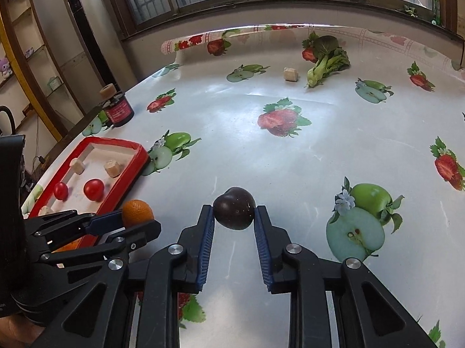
Query: Could you check if the dark purple-brown round fruit near 233,209 is to the left or right of the red label in this image?
Result: right
Query: State whether the dark purple-brown round fruit near 233,209 lies to the right or left of the red-rimmed tray near 93,150 as seen in the image.
Result: right
Query: Hey, how would you shift the small block near 289,74 so it ends up where the red label near 119,112 is? Use the camera's left/right, up/down and forward/back. Answer in centimetres. Round it.
Result: left 34 cm, then down 6 cm, then forward 3 cm
Query: Which direction in the image, down or up, should the small block near 289,74 be moved toward the red-rimmed tray near 93,150?
Result: down
